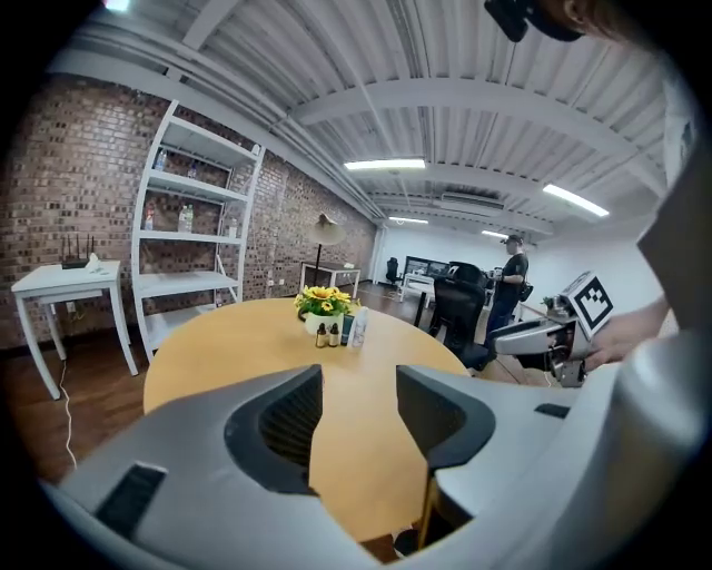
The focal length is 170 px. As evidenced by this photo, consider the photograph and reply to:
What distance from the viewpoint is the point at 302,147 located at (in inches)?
84.61

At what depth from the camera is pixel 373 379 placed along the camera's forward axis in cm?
41.6

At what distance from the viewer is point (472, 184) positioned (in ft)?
7.835

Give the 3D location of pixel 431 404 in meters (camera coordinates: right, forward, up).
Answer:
(0.040, 0.077, -0.070)

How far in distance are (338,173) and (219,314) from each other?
3.298m

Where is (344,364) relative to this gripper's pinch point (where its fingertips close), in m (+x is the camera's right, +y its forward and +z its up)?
(-0.052, 0.350, -0.195)

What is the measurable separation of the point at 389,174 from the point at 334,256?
7.548 ft

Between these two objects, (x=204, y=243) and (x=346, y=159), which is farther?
(x=346, y=159)

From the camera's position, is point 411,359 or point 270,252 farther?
point 270,252

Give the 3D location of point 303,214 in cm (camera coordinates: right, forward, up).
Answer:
(-104.8, 293.4, 122.4)

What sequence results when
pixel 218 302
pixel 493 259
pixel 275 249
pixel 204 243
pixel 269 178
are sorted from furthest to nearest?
pixel 493 259 > pixel 275 249 > pixel 269 178 > pixel 218 302 > pixel 204 243

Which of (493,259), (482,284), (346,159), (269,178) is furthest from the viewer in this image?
(493,259)

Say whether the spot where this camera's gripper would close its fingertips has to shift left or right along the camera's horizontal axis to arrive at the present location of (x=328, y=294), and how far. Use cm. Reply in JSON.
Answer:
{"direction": "left", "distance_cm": 11.7}

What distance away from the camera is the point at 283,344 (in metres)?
0.487

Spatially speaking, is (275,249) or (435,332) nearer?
(435,332)

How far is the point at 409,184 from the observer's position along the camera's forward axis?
3.658 m

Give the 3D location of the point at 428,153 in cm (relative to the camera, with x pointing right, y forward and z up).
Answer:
(118.8, 235.4, 217.1)

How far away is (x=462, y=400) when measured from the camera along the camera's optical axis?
0.063 m

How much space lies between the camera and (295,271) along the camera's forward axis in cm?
307.5

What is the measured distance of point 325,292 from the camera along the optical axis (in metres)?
0.603

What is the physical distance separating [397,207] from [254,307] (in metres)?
5.230

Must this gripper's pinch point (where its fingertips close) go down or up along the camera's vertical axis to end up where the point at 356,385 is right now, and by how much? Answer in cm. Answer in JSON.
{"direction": "down", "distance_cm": 21.3}

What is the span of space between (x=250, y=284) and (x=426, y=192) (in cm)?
435.9

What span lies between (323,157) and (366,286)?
382.7 cm

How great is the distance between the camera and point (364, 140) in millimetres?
2367

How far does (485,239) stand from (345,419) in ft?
19.736

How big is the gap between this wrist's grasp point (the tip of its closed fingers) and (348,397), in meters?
0.316
